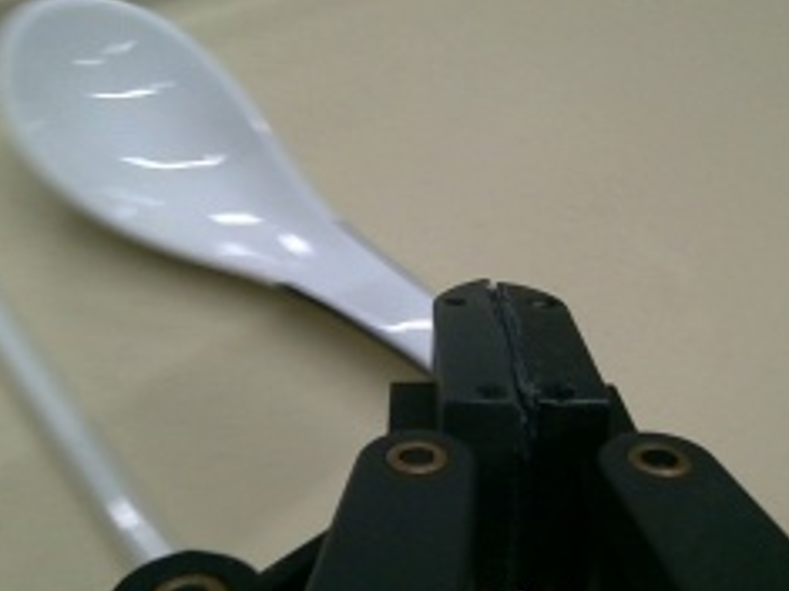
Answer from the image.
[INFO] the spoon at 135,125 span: 3in
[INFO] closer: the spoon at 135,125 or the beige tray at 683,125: the spoon
